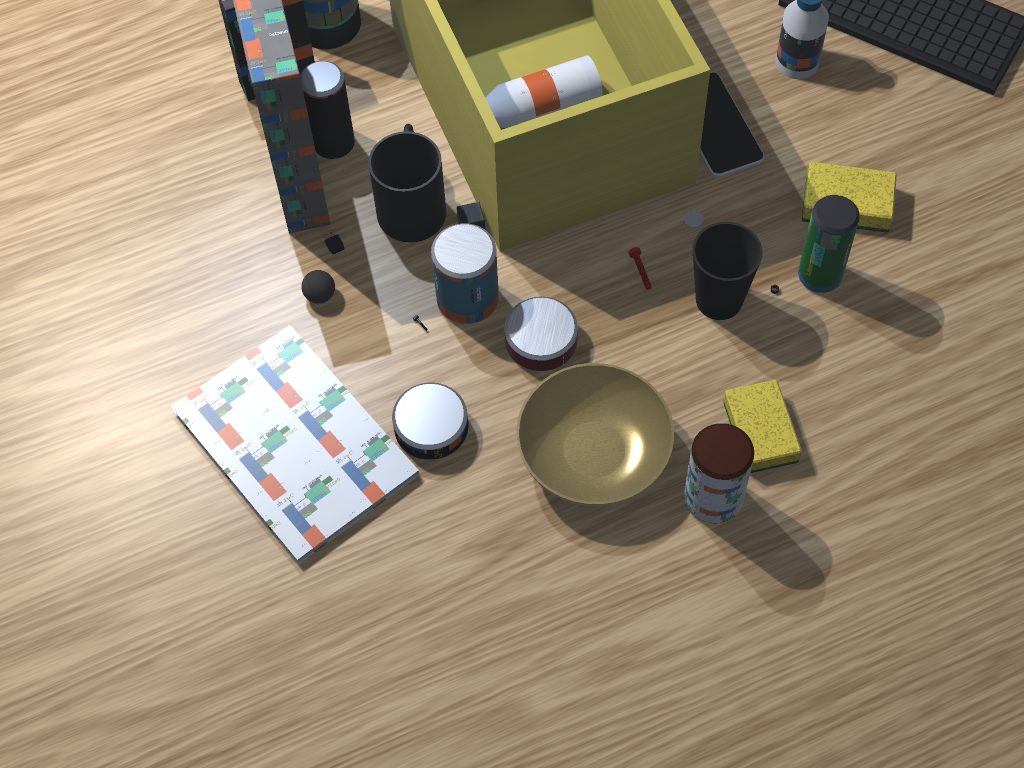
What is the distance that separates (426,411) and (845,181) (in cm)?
58.6

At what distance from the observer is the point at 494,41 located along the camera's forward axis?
2.205 m

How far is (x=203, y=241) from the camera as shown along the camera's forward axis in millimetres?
2072

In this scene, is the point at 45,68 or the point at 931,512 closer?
the point at 931,512

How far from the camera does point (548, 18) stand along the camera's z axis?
2222 mm

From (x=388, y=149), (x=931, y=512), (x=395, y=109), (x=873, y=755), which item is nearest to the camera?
(x=873, y=755)

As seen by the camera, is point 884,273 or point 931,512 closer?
point 931,512

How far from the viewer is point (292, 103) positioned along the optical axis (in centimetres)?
186.3

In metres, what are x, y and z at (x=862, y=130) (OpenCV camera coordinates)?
(0.439, -0.317, 2.130)

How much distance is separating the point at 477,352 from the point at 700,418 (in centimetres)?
27.1

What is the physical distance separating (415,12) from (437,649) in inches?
30.03

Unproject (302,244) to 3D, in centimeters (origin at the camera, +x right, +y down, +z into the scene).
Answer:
(-25.4, -16.9, 206.7)

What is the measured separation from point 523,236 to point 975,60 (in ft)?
2.063

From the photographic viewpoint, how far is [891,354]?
6.490 feet

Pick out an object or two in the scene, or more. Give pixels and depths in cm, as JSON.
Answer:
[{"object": "bottle", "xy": [545, 92], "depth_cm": 209.8}]

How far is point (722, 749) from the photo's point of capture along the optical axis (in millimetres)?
1762

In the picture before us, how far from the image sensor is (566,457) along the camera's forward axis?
191.9 cm

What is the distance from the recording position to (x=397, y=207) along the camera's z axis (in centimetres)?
200.1
